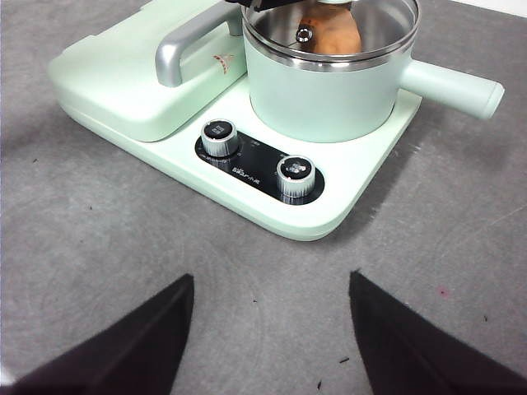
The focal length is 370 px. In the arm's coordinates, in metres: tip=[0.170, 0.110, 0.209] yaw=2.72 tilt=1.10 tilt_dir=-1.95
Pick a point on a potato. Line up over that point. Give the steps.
Potato: at (329, 31)
Spot straight below the gripper: below the image
Offset right in the image ≈ 0.049 m
Offset up in the image ≈ 0.273 m
Image right, in the arm's axes = (cos(yaw), sin(yaw)) = (cos(2.72), sin(2.72)) = (-0.912, 0.409)
Image up, in the arm's axes = (-sin(yaw), cos(yaw)) = (-0.409, -0.912)
Move = offset right · image right + offset up · image up = 0.049 · (-0.912, 0.409) + 0.273 · (-0.409, -0.912) = (-0.156, -0.229) m
New position = tip + move = (0.170, 0.110) + (-0.156, -0.229) = (0.014, -0.119) m
Length of the move = √((-0.156)² + (-0.229)²) = 0.277 m
Lined up before moving (within 0.02 m)? 0.277 ≥ 0.02, so no
